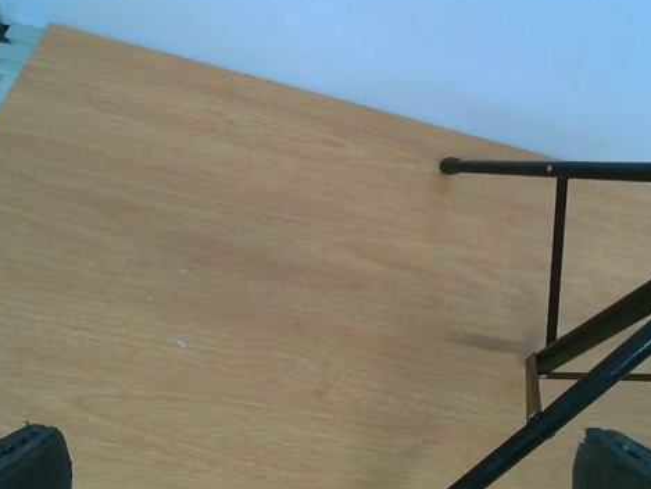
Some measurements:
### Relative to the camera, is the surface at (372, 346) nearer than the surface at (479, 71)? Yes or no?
Yes.

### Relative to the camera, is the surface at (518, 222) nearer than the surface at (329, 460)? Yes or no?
No.

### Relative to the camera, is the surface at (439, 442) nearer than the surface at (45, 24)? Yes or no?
Yes.

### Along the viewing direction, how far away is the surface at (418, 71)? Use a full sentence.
The surface at (418, 71) lies at roughly 55.3 cm from the camera.

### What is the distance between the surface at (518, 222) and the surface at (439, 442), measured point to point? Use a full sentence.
In the real scene, the surface at (518, 222) and the surface at (439, 442) are separated by 25.4 cm, point to point.

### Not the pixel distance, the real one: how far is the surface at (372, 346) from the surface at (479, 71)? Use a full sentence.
The surface at (372, 346) and the surface at (479, 71) sit about 29.9 cm from each other.

